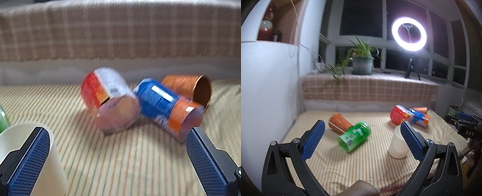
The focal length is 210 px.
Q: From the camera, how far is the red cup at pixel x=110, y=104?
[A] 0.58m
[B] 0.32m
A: B
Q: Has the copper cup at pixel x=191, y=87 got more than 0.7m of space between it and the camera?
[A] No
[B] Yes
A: A
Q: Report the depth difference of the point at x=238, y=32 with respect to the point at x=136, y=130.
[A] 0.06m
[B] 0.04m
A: A
